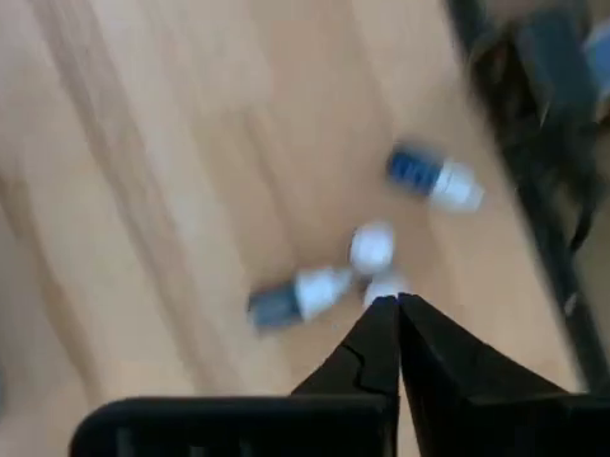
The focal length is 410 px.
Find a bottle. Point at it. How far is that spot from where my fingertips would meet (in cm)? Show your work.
Where the fingertips would meet: pixel (393, 304), depth ≈ 11.0 cm
Bottle: pixel (435, 178), depth ≈ 18.6 cm
Forward = object depth - fingertip depth = 18.6 - 11.0 = 7.6 cm
Right of the fingertips ≈ 2.6 cm
Down from the fingertips ≈ -4.4 cm
Straight-line distance = sqrt(forward^2 + right^2 + down^2) = sqrt(7.6^2 + 2.6^2 + (-4.4)^2) = 9.2 cm
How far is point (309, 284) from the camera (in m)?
0.186
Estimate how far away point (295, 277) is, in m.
0.199
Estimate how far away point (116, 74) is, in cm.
18.8
